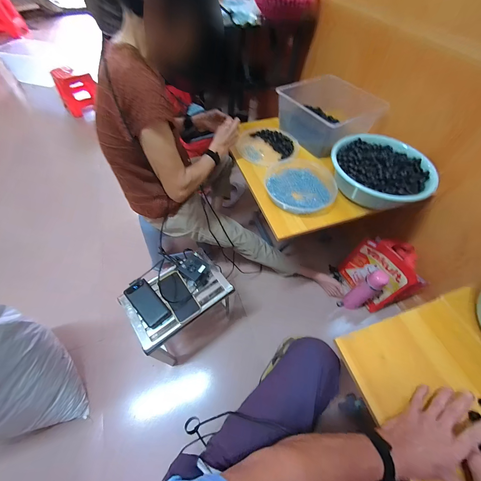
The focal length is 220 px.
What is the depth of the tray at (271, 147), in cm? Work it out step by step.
Edges: (235, 146), (298, 146)
Physical span ≈ 24.2 cm
Span in the image = 298 − 235 = 63 px
Depth = focal length × physical span / span in the image = 220 × 24.2 / 63 = 84.5 cm
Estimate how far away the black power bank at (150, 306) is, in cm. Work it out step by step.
Edges: (130, 284), (162, 323)
Physical span ≈ 15.8 cm
Span in the image = √((162 − 130)² + (323 − 284)²) = 50 px
Depth = focal length × physical span / span in the image = 220 × 15.8 / 50 = 69.5 cm
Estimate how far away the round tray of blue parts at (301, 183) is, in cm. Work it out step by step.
Edges: (264, 186), (337, 187)
Physical span ≈ 23.9 cm
Span in the image = √((337 − 264)² + (187 − 186)²) = 73 px
Depth = focal length × physical span / span in the image = 220 × 23.9 / 73 = 72.0 cm
